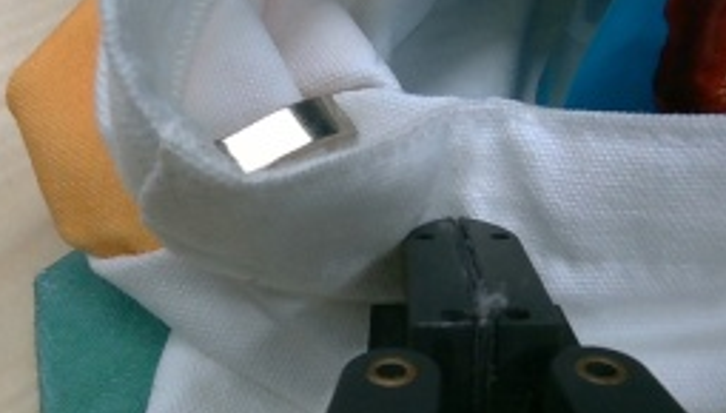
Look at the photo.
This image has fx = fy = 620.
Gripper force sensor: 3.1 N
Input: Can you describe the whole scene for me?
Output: A black gripper reaches up from the bottom of the view to the edge of a piece of white fabric, which has a shiny metal piece on its inner side. Orange and green material shows at the left, over a pale surface. Something blue and something dark red are partly visible at the top right.
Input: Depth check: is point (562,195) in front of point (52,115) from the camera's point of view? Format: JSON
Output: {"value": true}
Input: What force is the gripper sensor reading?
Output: The gripper force sensor reads 3.1 N.
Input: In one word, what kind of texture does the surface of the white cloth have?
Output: Woven
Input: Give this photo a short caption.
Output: Gripper at a white fabric edge
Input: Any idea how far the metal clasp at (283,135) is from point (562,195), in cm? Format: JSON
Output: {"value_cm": 4.6}
